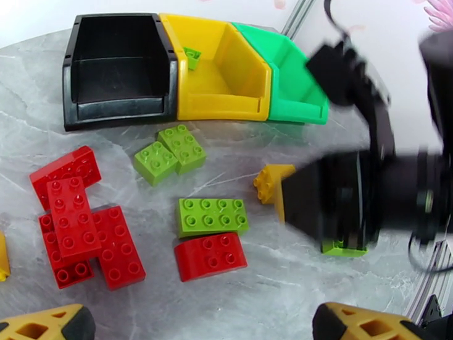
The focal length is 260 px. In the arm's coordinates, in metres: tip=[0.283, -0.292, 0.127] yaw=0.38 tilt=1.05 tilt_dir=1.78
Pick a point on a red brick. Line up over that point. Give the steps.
Red brick: pixel (211, 255)
Spot straight below the gripper: (164, 327)
Error right in the picture ≈ 0.034 m
Error up in the picture ≈ 0.062 m
Picture right, in the arm's axes = (cos(yaw), sin(yaw)) = (cos(0.38), sin(0.38)) = (0.929, 0.371)
Picture up, in the arm's axes = (-sin(yaw), cos(yaw)) = (-0.371, 0.929)
Move = error right × picture right + error up × picture up = 0.034 × (0.929, 0.371) + 0.062 × (-0.371, 0.929) = (0.009, 0.070) m
Goal = tip + move = (0.283, -0.292) + (0.009, 0.070) = (0.292, -0.222) m
Length of the move = √(0.009² + 0.070²) = 0.071 m
Lined up before the move (within 0.02 m)? 0.071 ≥ 0.02, so no
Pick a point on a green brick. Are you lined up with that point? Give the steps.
Green brick: pixel (212, 216)
Spot straight below the gripper: (164, 327)
Error right in the picture ≈ 0.036 m
Error up in the picture ≈ 0.099 m
Picture right, in the arm's axes = (cos(yaw), sin(yaw)) = (cos(0.38), sin(0.38)) = (0.929, 0.371)
Picture up, in the arm's axes = (-sin(yaw), cos(yaw)) = (-0.371, 0.929)
Move = error right × picture right + error up × picture up = 0.036 × (0.929, 0.371) + 0.099 × (-0.371, 0.929) = (-0.003, 0.105) m
Goal = tip + move = (0.283, -0.292) + (-0.003, 0.105) = (0.280, -0.187) m
Length of the move = √((-0.003)² + 0.105²) = 0.105 m
Lined up (within 0.02 m)? 0.105 ≥ 0.02, so no
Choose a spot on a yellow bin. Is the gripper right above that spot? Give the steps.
Yellow bin: pixel (218, 80)
Spot straight below the gripper: (164, 327)
Error right in the picture ≈ 0.055 m
Error up in the picture ≈ 0.334 m
Picture right, in the arm's axes = (cos(yaw), sin(yaw)) = (cos(0.38), sin(0.38)) = (0.929, 0.371)
Picture up, in the arm's axes = (-sin(yaw), cos(yaw)) = (-0.371, 0.929)
Move = error right × picture right + error up × picture up = 0.055 × (0.929, 0.371) + 0.334 × (-0.371, 0.929) = (-0.073, 0.331) m
Goal = tip + move = (0.283, -0.292) + (-0.073, 0.331) = (0.210, 0.039) m
Length of the move = √((-0.073)² + 0.331²) = 0.339 m
Lined up (within 0.02 m)? 0.339 ≥ 0.02, so no
